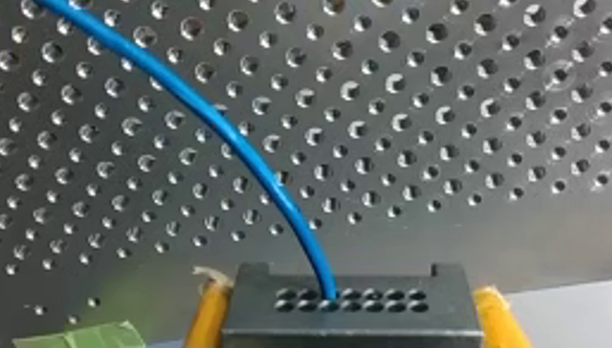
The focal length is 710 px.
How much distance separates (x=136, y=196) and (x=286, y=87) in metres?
0.096

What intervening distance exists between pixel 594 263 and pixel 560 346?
67 millimetres

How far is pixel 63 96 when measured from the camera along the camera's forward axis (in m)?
0.324

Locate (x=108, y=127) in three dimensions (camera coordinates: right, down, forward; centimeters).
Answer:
(-8.9, -2.1, 33.1)

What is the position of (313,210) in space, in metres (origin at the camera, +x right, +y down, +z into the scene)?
(0.004, 0.018, 0.355)

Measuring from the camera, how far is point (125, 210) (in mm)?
358

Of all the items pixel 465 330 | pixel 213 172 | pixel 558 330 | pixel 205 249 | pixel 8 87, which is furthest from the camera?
pixel 558 330

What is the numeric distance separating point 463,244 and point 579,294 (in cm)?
7.7

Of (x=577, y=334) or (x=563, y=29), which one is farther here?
(x=577, y=334)

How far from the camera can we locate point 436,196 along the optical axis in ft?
1.141

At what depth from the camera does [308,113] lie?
0.324m

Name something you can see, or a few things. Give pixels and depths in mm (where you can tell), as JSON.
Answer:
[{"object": "blue cable", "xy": [194, 103]}, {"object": "grey connector", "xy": [372, 339], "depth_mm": 126}]

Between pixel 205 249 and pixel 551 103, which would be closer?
pixel 551 103

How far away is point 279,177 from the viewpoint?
345 millimetres

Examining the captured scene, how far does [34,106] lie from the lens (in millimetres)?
329

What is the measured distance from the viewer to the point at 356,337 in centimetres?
12.6

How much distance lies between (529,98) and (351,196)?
0.095 metres

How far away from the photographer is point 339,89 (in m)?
0.317
